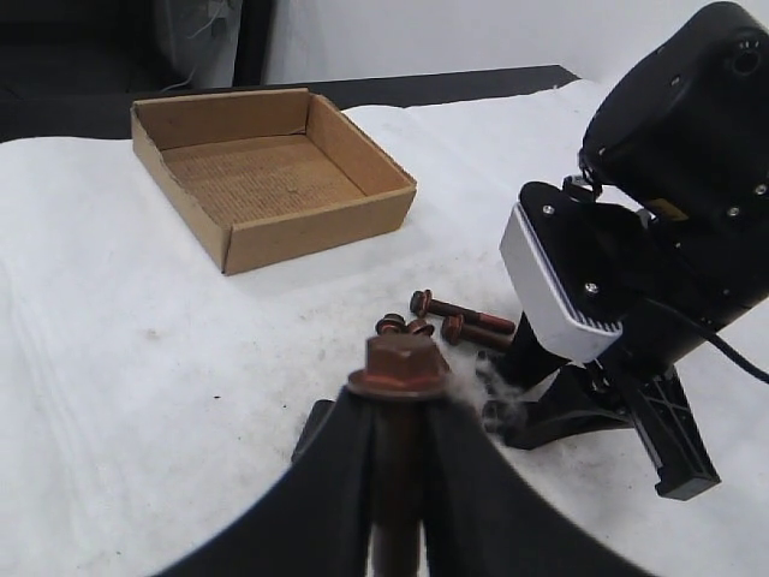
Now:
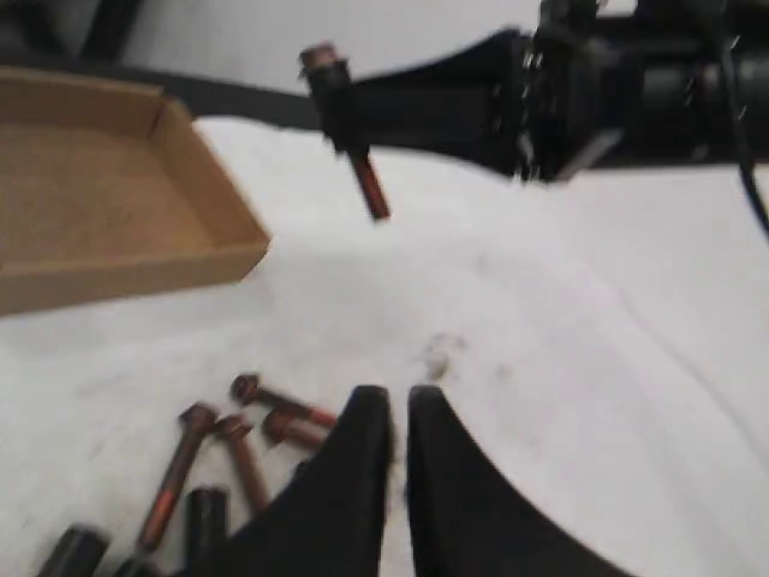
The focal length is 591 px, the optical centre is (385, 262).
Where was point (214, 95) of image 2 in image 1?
[345, 88]
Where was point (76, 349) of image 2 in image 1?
[290, 290]
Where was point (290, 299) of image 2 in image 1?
[443, 237]
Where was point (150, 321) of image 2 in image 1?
[337, 265]
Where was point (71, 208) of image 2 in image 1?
[262, 194]
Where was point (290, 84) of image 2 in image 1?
hidden
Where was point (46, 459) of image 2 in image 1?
[288, 363]
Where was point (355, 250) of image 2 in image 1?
[492, 190]
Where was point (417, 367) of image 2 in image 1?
hidden
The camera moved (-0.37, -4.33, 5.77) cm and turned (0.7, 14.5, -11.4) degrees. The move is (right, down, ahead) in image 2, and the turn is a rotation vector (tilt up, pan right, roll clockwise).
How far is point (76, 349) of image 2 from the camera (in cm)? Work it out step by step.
Match in image 1: (290, 290)
Lens distortion: small
Without the rotation = (290, 290) rotated by (-0.7, -14.5, 11.4) degrees = (122, 263)
Disparity in y = 263 - 349 = -86 px
Pixels from centre = 263 - 262 = 1 px
Depth = (focal length · move down - pixels from centre · move ahead) / disparity = (591 · (-4.33) - 1 · 5.77) / (-86) = (-2559.03 - 5.77) / (-86) = -2564.8 / (-86) = 29.8 cm
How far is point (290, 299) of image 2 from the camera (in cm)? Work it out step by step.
Match in image 1: (443, 237)
Lens distortion: small
Without the rotation = (443, 237) rotated by (-0.7, -14.5, 11.4) degrees = (297, 241)
Disparity in y = 241 - 299 = -58 px
Pixels from centre = 241 - 262 = -21 px
Depth = (focal length · move down - pixels from centre · move ahead) / disparity = (591 · (-4.33) - (-21) · 5.77) / (-58) = (-2559.03 - (-121.17)) / (-58) = -2437.86 / (-58) = 42.0 cm
